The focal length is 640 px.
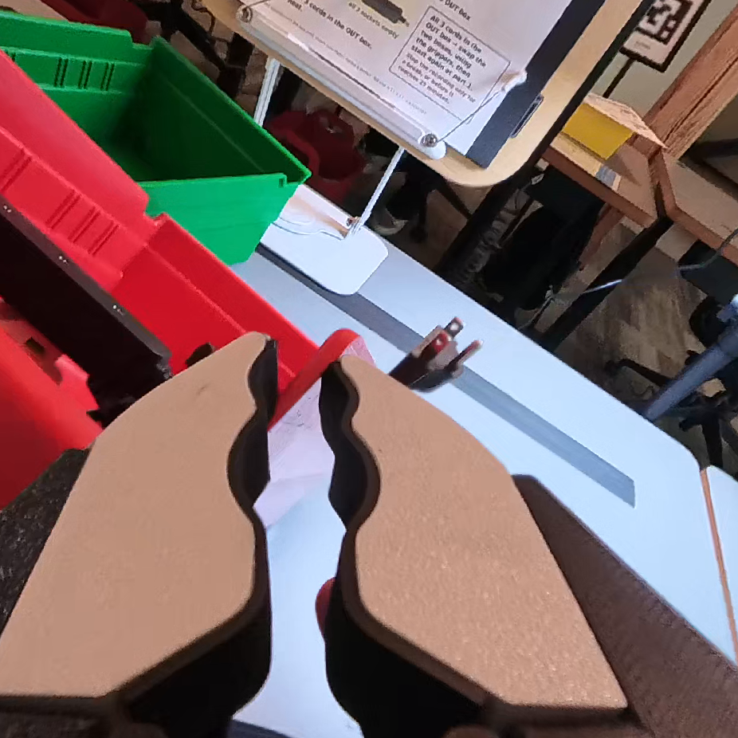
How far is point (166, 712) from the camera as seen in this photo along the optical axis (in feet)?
0.207

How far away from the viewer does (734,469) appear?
2548 millimetres

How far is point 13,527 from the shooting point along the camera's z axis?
78 mm

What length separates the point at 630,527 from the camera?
60.4 cm

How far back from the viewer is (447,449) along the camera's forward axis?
99 mm

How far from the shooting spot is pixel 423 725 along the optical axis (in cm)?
6.9

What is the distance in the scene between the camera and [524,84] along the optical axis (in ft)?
1.847

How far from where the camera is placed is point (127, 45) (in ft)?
1.838

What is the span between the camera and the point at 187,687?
6.4 centimetres
